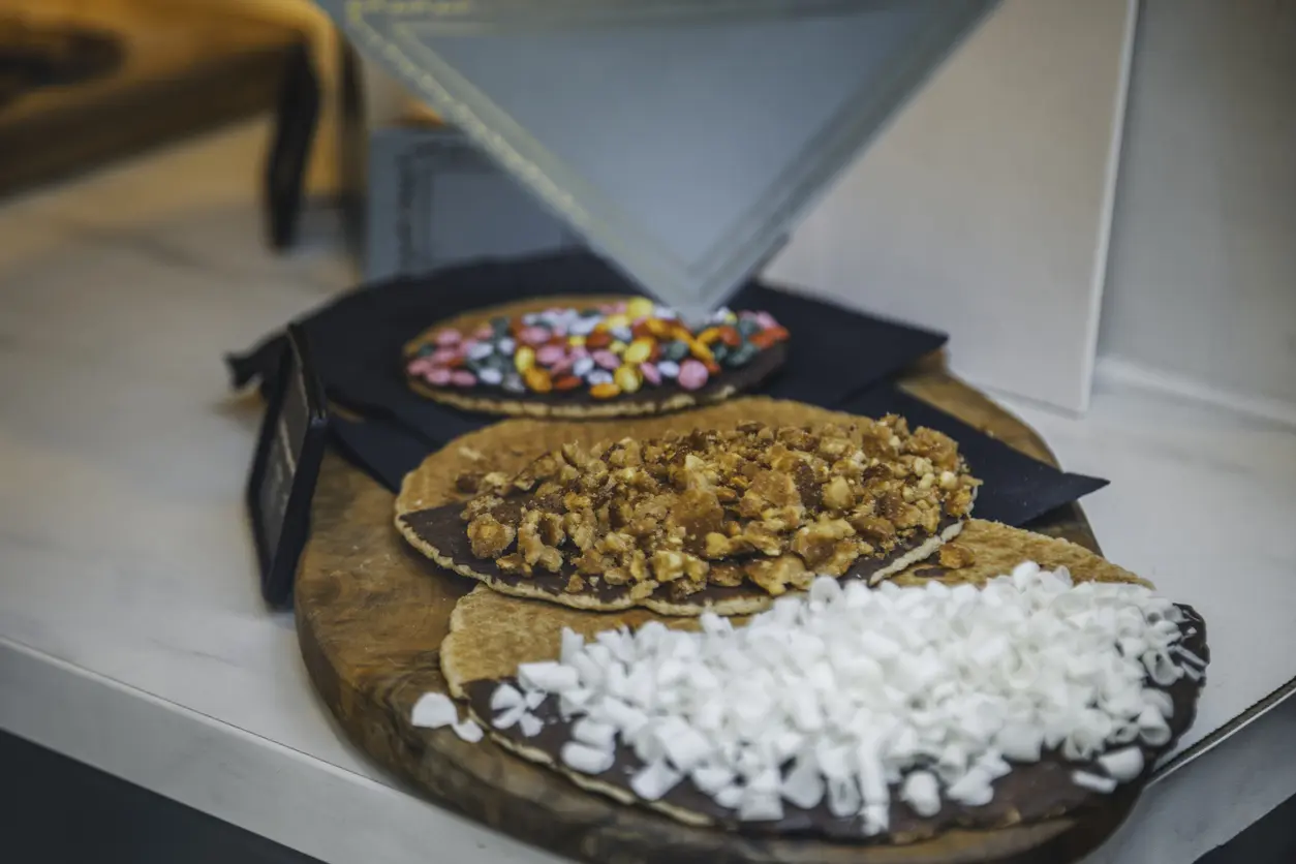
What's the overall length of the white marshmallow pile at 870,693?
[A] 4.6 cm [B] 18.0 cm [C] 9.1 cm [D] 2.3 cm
B
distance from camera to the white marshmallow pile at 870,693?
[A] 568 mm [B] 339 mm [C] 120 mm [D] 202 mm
A
